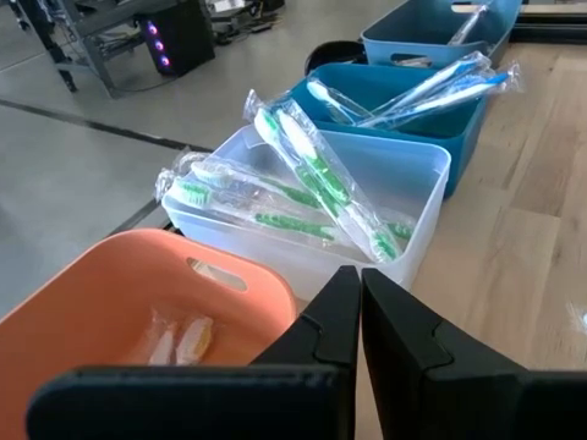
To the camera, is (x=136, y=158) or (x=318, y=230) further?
(x=136, y=158)

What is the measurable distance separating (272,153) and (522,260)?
21.7 centimetres

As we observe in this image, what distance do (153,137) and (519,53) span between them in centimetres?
250.1

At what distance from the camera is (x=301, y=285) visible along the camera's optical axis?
0.271 meters

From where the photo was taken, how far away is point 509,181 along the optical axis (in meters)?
0.340

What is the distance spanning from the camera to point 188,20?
3.463 m

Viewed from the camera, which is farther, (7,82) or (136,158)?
(7,82)

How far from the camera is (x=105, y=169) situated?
8.156 feet

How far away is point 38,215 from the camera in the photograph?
2229 millimetres

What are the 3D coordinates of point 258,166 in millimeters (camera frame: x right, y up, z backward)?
(-29, 46, -345)

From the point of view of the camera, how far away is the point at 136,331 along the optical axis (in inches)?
10.67

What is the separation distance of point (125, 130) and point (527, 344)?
3.025 metres

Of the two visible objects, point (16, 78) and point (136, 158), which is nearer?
point (136, 158)

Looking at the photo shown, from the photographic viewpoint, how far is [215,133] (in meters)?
2.570

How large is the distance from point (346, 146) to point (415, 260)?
0.119 m

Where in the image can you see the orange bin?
[111, 304]

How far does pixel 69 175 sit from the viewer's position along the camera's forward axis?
2507 mm

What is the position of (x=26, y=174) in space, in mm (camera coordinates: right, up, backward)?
(-1694, 291, -2625)
